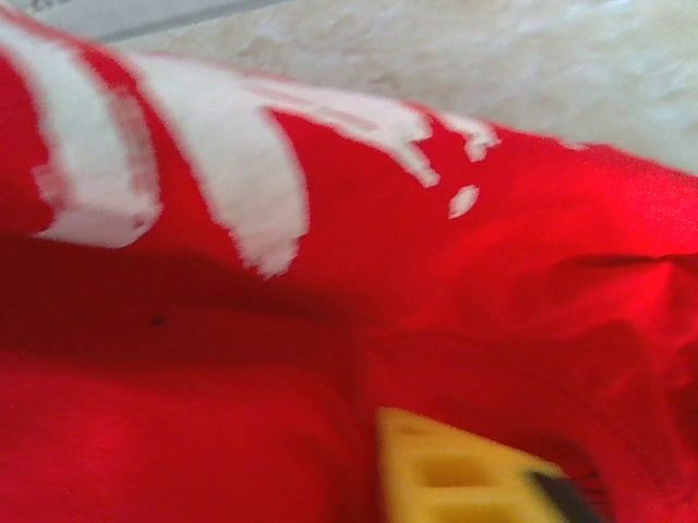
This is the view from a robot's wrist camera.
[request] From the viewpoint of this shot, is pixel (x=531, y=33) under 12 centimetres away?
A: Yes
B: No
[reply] B: No
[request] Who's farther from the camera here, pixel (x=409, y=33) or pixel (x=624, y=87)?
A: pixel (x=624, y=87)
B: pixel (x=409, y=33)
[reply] B: pixel (x=409, y=33)
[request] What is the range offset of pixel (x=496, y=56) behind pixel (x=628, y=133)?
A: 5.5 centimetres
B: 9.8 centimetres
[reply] A: 5.5 centimetres
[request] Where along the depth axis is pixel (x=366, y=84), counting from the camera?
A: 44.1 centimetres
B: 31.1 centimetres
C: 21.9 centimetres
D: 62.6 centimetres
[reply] B: 31.1 centimetres
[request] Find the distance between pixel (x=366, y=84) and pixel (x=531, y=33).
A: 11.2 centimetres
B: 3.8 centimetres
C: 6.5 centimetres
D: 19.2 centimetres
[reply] A: 11.2 centimetres
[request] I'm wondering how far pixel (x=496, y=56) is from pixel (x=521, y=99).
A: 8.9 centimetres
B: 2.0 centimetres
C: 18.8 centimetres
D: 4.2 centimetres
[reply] D: 4.2 centimetres
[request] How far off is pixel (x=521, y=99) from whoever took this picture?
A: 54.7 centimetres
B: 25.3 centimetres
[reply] B: 25.3 centimetres
